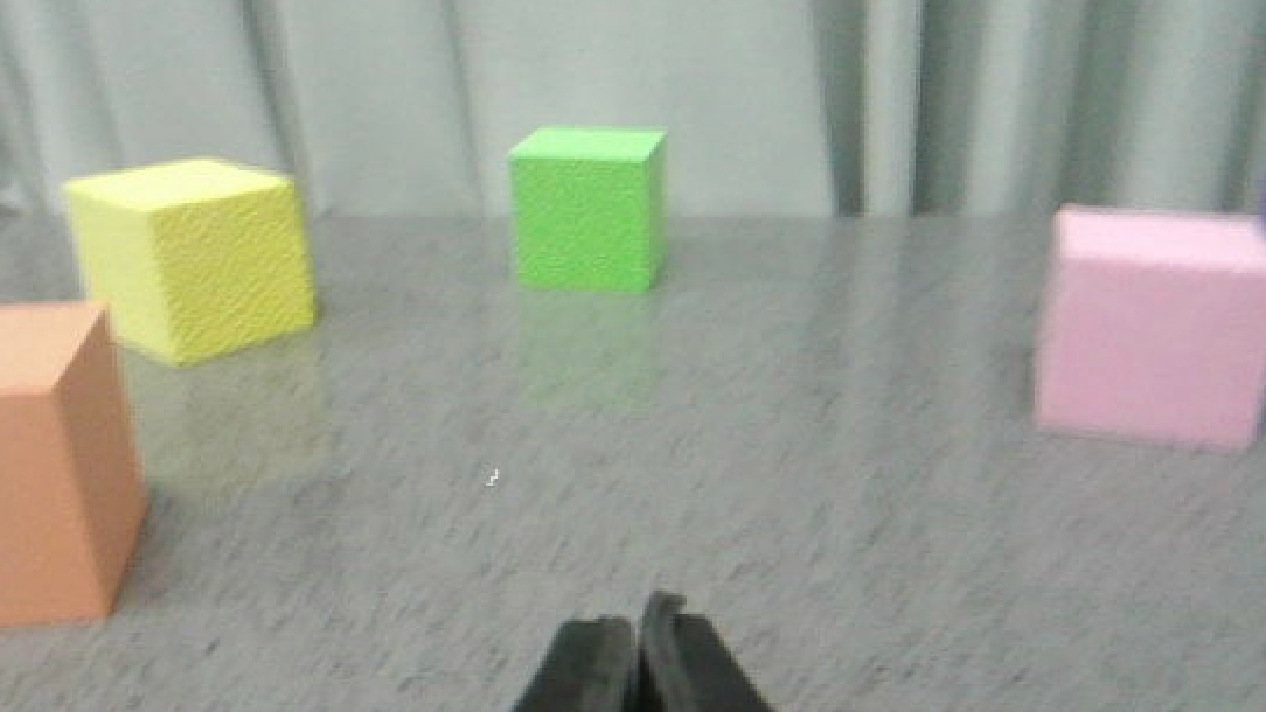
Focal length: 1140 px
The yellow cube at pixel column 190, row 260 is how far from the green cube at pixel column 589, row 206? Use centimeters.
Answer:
16.4
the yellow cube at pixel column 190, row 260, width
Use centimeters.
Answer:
8.7
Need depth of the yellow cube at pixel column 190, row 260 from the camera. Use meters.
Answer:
0.420
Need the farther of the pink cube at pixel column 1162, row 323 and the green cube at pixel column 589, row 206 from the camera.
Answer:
green cube
